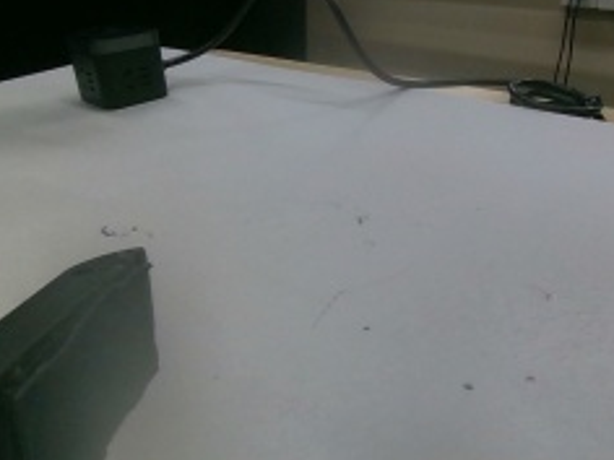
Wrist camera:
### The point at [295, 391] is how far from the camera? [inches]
It's 7.6 in away.

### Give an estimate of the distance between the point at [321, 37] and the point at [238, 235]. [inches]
~61.8 in

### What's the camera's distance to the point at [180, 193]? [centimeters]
Close to 33.6 cm.

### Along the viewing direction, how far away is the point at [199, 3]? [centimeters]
I'd estimate 138.3 cm.

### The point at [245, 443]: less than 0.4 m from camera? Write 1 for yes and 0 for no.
1

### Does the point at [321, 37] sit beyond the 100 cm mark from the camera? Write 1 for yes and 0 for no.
1

